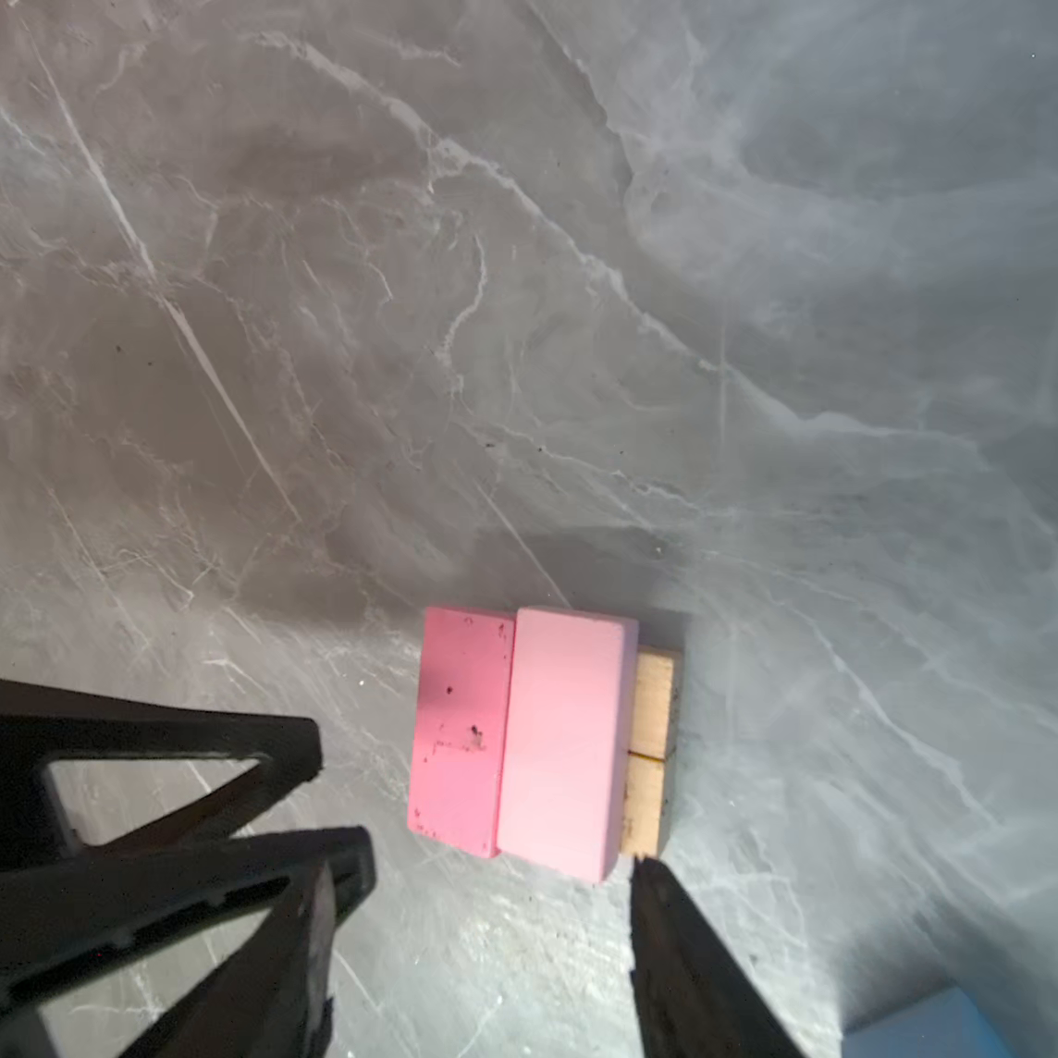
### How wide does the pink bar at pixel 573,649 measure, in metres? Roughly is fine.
About 0.03 m.

